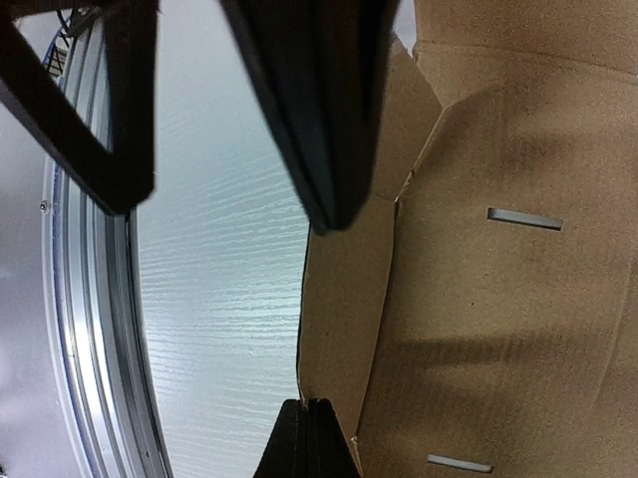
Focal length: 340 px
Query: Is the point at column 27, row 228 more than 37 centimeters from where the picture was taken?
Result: No
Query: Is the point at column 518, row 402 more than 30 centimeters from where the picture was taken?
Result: No
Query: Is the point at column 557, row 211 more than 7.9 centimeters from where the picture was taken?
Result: Yes
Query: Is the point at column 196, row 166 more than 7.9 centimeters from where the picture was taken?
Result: Yes
